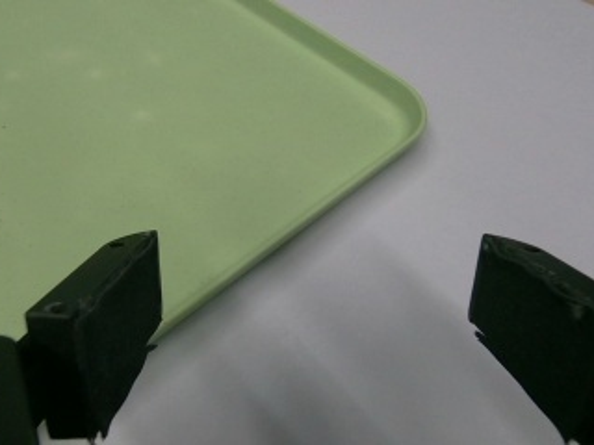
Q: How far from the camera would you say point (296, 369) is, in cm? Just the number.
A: 14.1
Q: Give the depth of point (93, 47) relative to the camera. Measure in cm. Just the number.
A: 22.9
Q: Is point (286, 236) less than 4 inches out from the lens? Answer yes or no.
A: No
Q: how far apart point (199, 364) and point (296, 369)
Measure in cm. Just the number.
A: 3.4
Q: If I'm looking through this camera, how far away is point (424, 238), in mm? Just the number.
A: 181
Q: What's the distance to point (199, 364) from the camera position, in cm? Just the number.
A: 13.8
